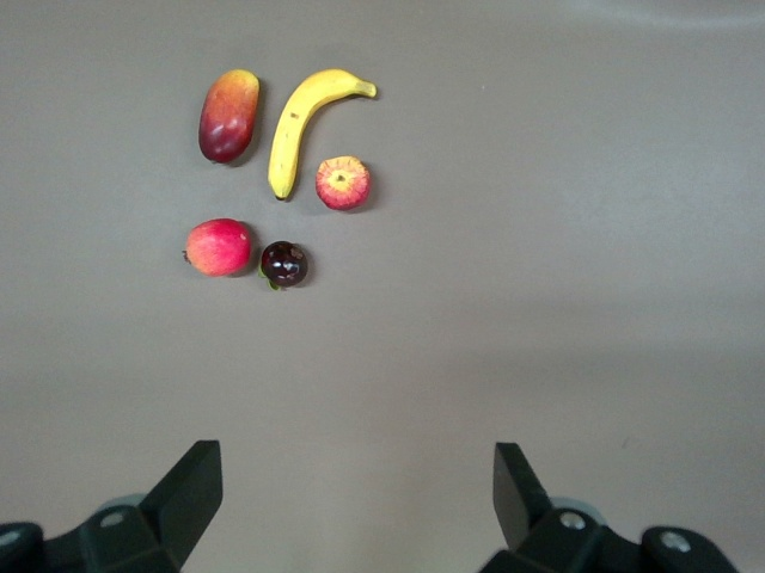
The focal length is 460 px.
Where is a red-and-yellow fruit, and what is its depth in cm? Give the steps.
Position in the image: (227, 119)
Edges: (219, 161), (237, 69)
Size in pixels = √((237 − 219)² + (161 − 69)²) = 94 px
Physical size ≈ 11.5 cm
Depth = focal length × physical size ÷ size in pixels = 460 × 11.5 ÷ 94 = 56.3 cm
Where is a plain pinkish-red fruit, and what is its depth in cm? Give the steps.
Position in the image: (219, 245)
Edges: (187, 247), (251, 247)
Size in pixels = 251 − 187 = 64 px
Physical size ≈ 7.9 cm
Depth = focal length × physical size ÷ size in pixels = 460 × 7.9 ÷ 64 = 56.8 cm
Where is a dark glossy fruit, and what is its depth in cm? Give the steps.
Position in the image: (282, 262)
Edges: (261, 264), (307, 264)
Size in pixels = 307 − 261 = 46 px
Physical size ≈ 5.9 cm
Depth = focal length × physical size ÷ size in pixels = 460 × 5.9 ÷ 46 = 59.0 cm
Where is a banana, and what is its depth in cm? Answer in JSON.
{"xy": [328, 86], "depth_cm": 58.6}
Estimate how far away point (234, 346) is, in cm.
65.4
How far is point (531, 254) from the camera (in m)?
0.63
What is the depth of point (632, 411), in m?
0.64
